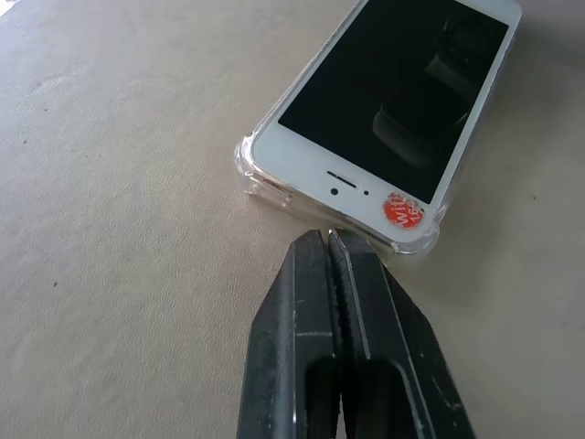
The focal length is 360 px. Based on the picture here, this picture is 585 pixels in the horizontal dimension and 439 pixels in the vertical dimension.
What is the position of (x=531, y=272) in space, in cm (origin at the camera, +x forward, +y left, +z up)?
(11.2, -7.5, -1.6)

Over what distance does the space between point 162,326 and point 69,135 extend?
2.68 inches

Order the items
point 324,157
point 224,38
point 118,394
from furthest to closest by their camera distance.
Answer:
point 224,38 → point 324,157 → point 118,394

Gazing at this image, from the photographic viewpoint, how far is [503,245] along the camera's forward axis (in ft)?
0.376

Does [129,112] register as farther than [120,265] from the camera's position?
Yes

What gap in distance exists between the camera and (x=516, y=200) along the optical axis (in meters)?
0.123

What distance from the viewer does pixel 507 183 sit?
0.412ft

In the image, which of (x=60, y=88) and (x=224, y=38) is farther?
(x=224, y=38)

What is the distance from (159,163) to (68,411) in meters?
0.070

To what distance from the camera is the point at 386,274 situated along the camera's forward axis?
2.79 inches

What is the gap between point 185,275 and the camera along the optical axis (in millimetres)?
98

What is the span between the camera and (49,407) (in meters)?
0.081

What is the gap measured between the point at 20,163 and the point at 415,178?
0.118 meters

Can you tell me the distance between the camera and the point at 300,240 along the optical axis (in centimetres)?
8.9

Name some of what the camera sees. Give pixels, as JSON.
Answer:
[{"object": "clear plastic phone case", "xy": [249, 173]}]

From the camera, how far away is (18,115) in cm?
11.2

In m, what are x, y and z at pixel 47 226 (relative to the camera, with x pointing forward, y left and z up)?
(0.099, 0.069, -0.002)

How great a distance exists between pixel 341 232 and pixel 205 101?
2.77 inches
